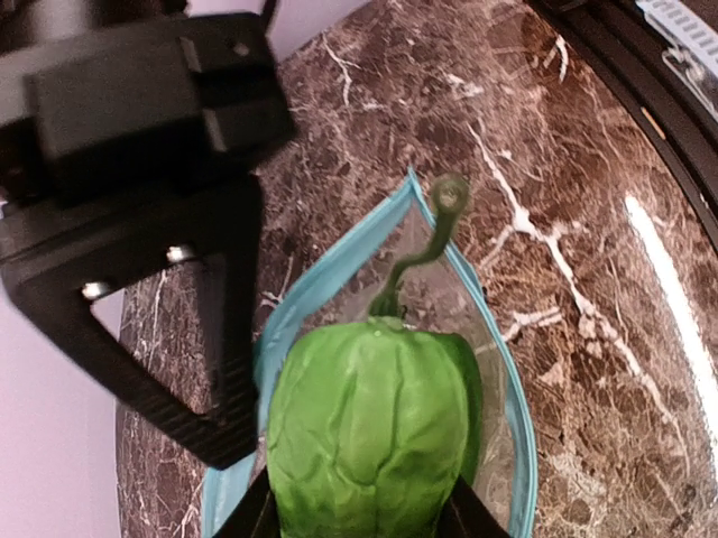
Of pixel (364, 25) and pixel (438, 450), the one in front from the camera's view is pixel (438, 450).
The depth of pixel (112, 356) is 0.08 m.
Relative to the camera, pixel (458, 202) sits at a depth of 0.28 m.
From where the picture was taken, pixel (387, 416) is about 0.06 m away.
